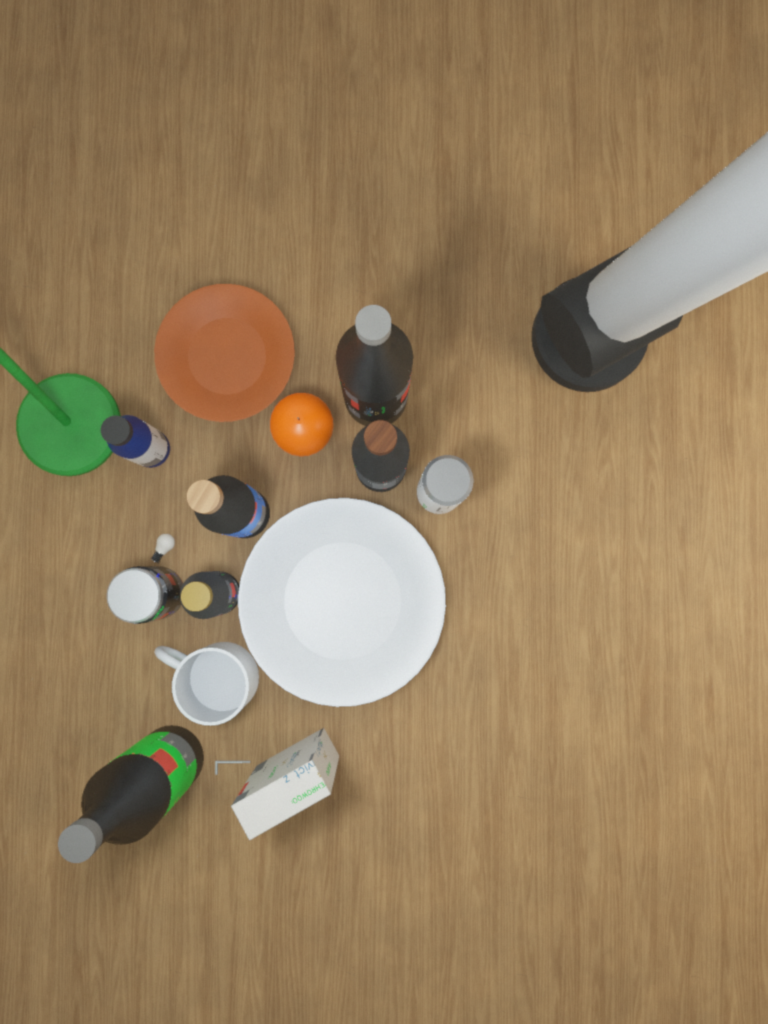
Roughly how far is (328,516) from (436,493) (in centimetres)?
16.8

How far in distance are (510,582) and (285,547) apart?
0.268 meters

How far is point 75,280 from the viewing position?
100.5 cm

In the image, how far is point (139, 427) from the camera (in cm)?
88.6

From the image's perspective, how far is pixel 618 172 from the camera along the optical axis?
40.02 inches

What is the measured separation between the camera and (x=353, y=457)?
0.849 m

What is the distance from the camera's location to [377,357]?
2.465ft

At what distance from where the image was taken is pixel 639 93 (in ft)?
3.358

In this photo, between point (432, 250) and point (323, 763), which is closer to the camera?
point (323, 763)

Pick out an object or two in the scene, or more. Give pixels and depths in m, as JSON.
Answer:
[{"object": "bottle", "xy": [229, 506], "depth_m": 0.806}, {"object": "mug", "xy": [212, 681], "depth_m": 0.970}]

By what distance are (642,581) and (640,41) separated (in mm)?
665

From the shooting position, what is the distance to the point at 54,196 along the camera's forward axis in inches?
39.85

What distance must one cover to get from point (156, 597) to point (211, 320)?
0.344 m

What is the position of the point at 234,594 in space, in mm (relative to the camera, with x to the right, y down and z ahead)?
(-168, 93, 937)

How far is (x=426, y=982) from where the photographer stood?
0.951m

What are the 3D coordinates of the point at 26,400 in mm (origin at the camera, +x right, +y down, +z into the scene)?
(-420, -131, 977)

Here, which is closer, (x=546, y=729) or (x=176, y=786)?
(x=176, y=786)

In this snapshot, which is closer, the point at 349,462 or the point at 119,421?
the point at 119,421
